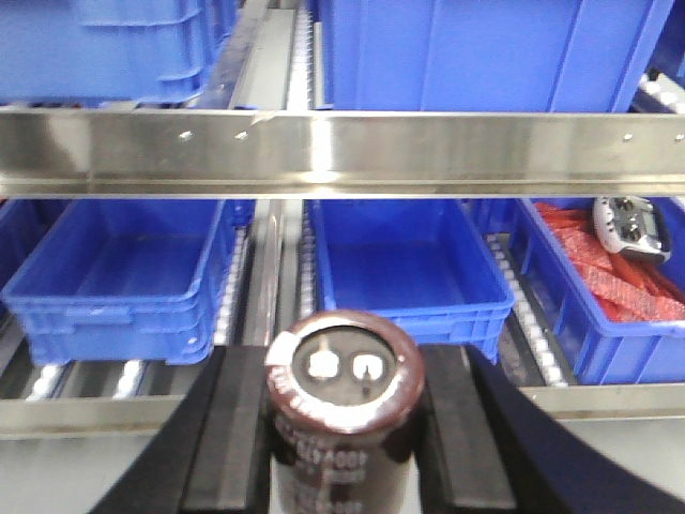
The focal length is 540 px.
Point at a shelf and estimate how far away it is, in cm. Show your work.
Location: (344, 150)
Edge pixels: (342, 112), (342, 195)
Size in the image = 195 − 112 = 83 px
Real size ≈ 9.3 cm
Depth = focal length × real size / size in the image = 540 × 9.3 / 83 = 60.5 cm
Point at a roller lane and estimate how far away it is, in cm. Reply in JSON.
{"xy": [229, 301], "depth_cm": 109.9}
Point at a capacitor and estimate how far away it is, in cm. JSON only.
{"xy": [346, 369], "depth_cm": 9.7}
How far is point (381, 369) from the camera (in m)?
0.097
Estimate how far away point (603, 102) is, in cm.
59.6
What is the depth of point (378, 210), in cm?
123.6
